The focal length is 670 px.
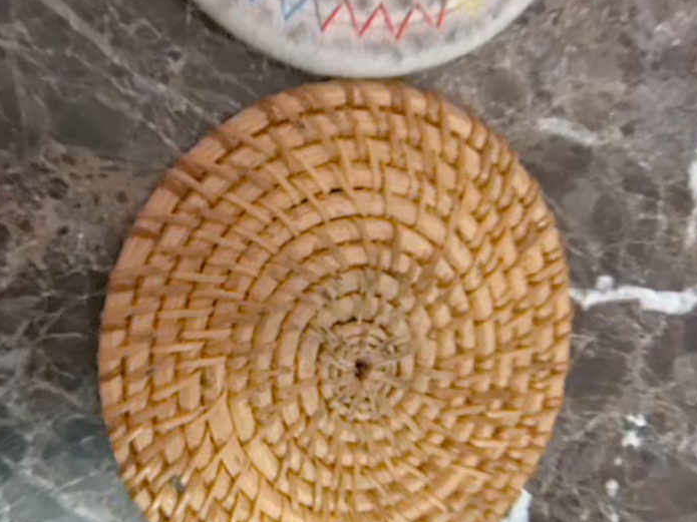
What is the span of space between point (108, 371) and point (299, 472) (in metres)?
0.046

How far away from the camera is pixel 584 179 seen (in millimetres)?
169

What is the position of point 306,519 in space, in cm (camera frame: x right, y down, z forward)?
(-1.0, 5.1, 14.2)

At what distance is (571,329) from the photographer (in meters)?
0.173

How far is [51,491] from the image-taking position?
0.404 ft

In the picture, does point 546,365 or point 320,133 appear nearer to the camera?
point 320,133

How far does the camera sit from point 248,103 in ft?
0.437

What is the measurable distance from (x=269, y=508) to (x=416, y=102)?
84 mm

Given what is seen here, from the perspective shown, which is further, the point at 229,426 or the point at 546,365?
the point at 546,365

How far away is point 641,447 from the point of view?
187 mm

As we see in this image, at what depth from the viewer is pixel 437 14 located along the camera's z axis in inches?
5.53

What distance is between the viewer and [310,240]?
0.137 meters

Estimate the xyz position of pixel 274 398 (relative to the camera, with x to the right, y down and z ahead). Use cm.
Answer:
(-1.6, 2.7, 13.8)

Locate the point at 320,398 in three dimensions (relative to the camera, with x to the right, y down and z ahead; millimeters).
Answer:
(-7, 27, 143)

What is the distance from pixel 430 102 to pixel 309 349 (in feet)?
0.177

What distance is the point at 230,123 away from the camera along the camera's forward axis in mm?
128

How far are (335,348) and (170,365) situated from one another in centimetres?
3.5

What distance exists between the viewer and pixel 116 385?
0.122 meters

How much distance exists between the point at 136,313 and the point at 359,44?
6.4cm

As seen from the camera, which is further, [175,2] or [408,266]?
[408,266]
